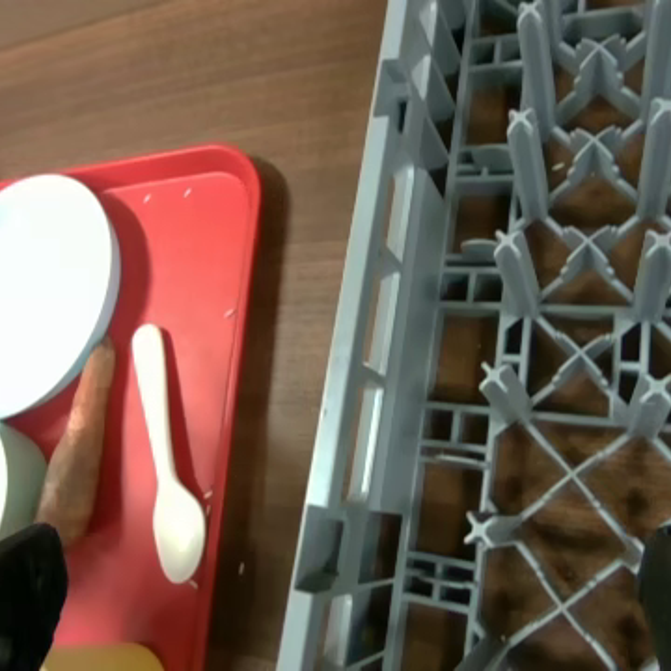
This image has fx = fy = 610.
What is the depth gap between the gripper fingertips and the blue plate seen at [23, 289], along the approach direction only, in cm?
about 34.4 centimetres

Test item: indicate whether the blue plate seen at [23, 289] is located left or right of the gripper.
left

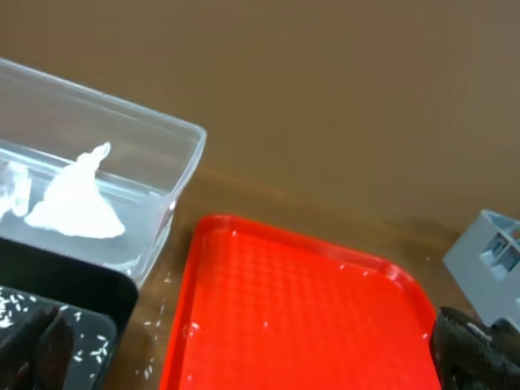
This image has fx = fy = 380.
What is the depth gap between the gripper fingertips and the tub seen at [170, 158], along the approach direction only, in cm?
about 35.6 centimetres

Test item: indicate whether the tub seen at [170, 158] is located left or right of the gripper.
left

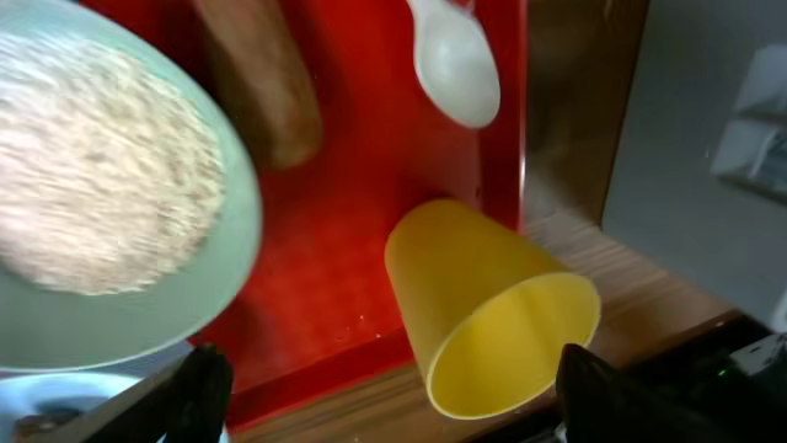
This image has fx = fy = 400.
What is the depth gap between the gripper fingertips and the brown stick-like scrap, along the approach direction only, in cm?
about 6.5 centimetres

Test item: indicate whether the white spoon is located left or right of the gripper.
right

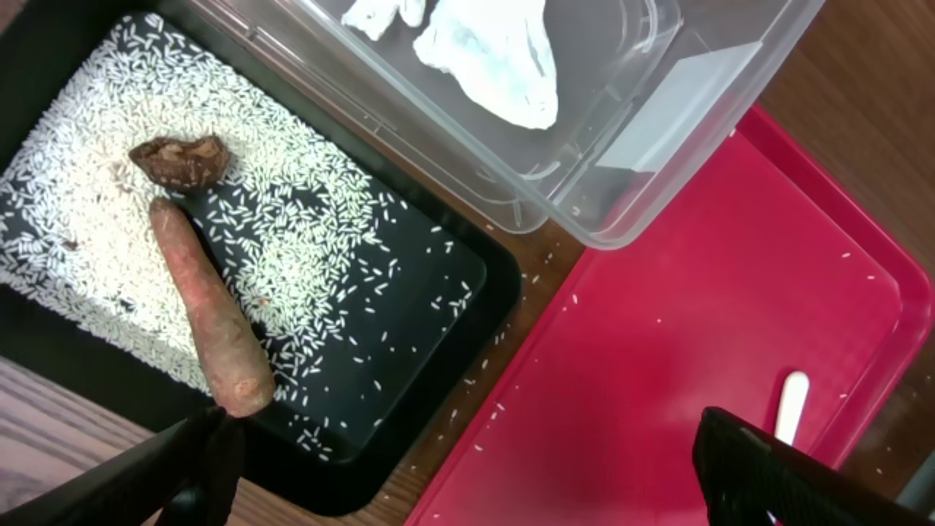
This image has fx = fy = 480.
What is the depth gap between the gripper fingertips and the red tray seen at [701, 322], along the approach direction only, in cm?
about 22.5 centimetres

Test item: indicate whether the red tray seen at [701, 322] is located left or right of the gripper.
right

